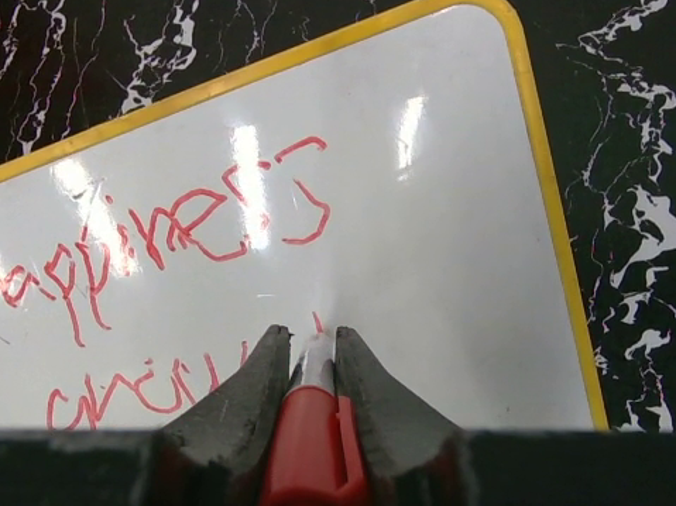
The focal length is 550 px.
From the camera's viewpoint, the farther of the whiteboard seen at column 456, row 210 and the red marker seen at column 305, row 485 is the whiteboard.
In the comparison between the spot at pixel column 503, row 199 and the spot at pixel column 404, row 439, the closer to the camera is the spot at pixel column 404, row 439.
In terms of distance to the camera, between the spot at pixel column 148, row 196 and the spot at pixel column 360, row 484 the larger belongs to the spot at pixel column 148, row 196.
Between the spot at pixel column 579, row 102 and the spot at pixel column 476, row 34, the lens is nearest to the spot at pixel column 476, row 34.
